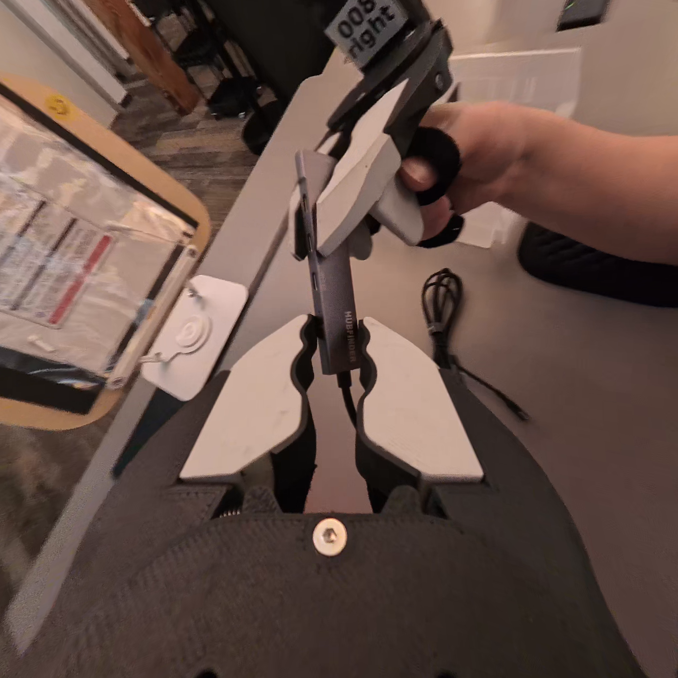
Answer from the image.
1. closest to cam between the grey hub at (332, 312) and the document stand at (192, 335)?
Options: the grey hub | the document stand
the grey hub
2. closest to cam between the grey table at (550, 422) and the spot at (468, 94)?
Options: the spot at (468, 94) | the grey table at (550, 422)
the grey table at (550, 422)
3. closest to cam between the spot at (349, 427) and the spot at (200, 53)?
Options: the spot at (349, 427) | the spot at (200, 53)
the spot at (349, 427)
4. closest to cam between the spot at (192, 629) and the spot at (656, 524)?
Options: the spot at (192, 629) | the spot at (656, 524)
the spot at (192, 629)
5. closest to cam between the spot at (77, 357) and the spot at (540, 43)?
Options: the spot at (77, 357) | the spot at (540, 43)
the spot at (77, 357)
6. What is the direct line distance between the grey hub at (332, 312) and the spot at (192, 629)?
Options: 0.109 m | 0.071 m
0.109 m
